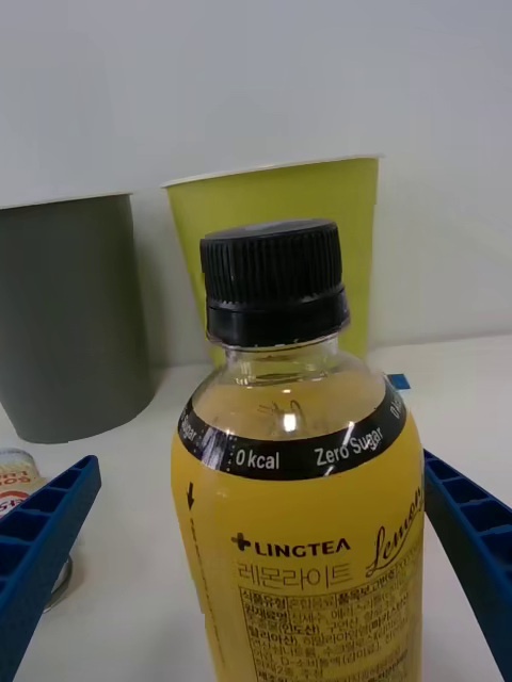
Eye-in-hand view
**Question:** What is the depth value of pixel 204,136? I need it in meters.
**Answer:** 0.456 m

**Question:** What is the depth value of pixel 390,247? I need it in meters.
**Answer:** 0.498 m

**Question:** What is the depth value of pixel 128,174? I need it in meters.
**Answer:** 0.474 m

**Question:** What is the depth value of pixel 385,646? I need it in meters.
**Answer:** 0.094 m

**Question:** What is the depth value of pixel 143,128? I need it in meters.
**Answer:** 0.455 m

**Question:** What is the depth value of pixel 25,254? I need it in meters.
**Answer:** 0.351 m

